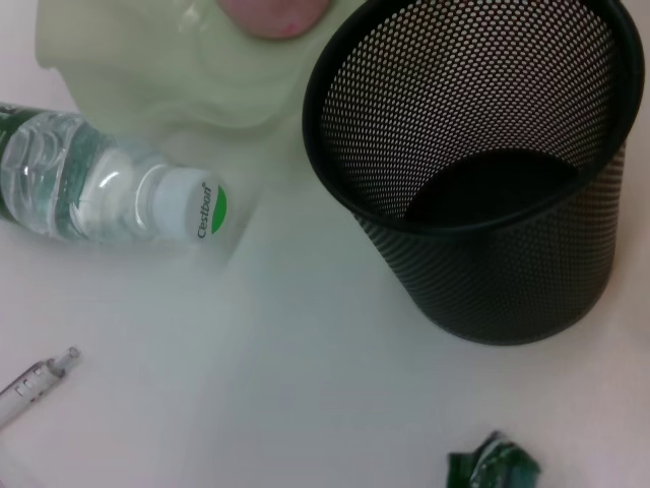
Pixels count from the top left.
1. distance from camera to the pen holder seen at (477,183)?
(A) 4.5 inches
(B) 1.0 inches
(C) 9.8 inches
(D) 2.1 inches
C
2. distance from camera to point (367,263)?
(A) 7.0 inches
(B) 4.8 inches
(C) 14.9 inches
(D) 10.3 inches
D
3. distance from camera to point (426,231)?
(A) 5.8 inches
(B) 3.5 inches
A
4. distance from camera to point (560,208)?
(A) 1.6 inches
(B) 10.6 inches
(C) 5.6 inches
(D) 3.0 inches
C
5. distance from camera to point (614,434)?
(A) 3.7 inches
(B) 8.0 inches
B
